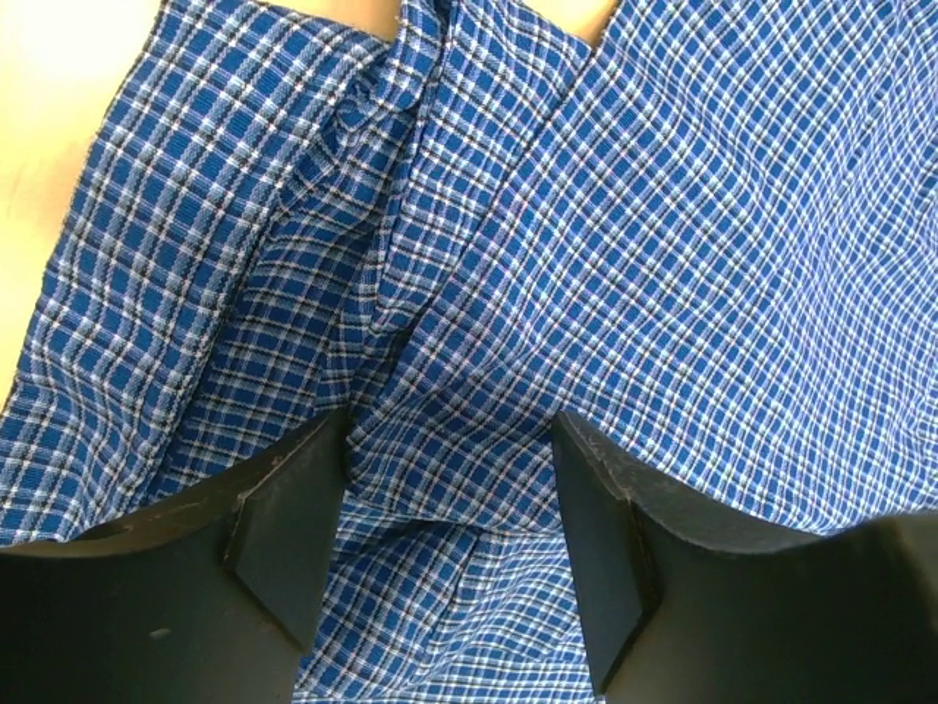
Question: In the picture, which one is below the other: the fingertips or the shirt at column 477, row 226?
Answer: the fingertips

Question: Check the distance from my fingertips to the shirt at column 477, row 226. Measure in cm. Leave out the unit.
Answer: 5.0

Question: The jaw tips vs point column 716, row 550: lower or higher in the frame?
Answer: higher

